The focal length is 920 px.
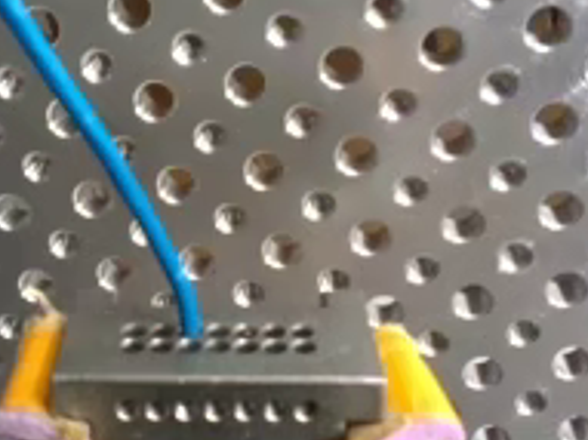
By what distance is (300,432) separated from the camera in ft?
0.384

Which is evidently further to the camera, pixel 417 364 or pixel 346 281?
pixel 346 281

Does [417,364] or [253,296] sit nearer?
[417,364]

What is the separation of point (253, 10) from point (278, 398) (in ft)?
0.318

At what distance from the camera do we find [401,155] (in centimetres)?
20.0

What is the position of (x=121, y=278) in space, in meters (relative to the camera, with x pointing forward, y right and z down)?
(0.218, -0.041, 0.014)

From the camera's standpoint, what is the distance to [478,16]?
0.186 meters

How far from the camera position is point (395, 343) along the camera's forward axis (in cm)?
13.0

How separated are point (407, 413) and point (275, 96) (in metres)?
0.094

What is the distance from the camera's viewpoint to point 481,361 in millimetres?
227

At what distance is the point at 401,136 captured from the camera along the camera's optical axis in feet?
0.650

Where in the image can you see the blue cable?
(44, 66)

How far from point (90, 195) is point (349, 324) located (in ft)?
0.342

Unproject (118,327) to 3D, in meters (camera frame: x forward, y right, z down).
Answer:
(0.122, -0.023, 0.014)

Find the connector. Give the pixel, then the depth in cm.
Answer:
(213,392), 11.4 cm

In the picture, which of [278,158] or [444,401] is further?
[278,158]

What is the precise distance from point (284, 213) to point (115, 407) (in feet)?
0.320

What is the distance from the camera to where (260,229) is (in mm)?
209

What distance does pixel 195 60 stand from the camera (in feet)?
0.631
